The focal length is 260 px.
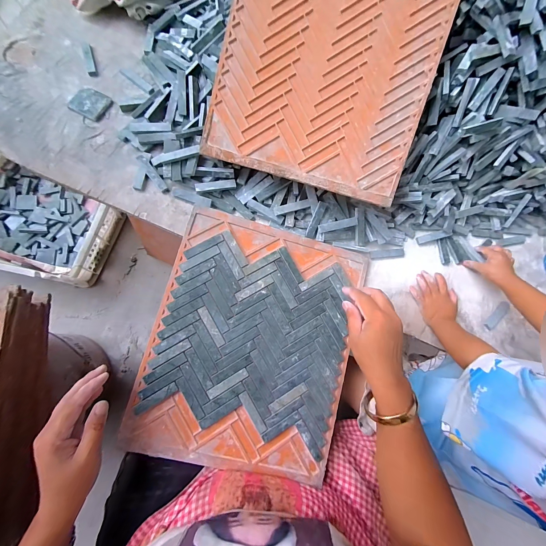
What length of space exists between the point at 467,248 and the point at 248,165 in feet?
1.360

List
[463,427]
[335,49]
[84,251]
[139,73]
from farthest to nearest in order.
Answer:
[84,251], [139,73], [335,49], [463,427]

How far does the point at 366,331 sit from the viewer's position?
313mm

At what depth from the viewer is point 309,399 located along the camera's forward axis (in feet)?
1.269

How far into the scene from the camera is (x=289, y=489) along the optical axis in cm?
34.1

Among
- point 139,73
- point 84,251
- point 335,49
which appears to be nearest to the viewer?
point 335,49

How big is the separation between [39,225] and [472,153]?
100.6cm

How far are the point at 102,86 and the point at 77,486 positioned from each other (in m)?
0.544

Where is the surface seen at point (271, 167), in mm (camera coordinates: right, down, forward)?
(-2, -159, 384)

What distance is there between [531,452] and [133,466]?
1.476 ft

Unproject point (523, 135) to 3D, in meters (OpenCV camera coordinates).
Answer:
(0.415, -0.227, 0.423)

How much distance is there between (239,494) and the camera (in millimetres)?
320

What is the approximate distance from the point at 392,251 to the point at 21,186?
944mm

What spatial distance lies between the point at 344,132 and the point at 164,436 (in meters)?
0.504

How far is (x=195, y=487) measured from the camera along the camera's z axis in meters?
0.337

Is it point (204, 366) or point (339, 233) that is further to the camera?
point (339, 233)

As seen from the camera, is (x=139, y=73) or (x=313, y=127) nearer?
(x=313, y=127)

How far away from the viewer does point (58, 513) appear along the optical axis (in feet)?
0.829

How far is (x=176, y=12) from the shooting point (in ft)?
1.434

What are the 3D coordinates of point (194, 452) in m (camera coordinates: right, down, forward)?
(-0.111, 0.251, 0.358)

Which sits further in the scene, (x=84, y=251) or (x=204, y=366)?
(x=84, y=251)

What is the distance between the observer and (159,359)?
0.364 m

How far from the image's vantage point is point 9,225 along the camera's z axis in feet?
2.166
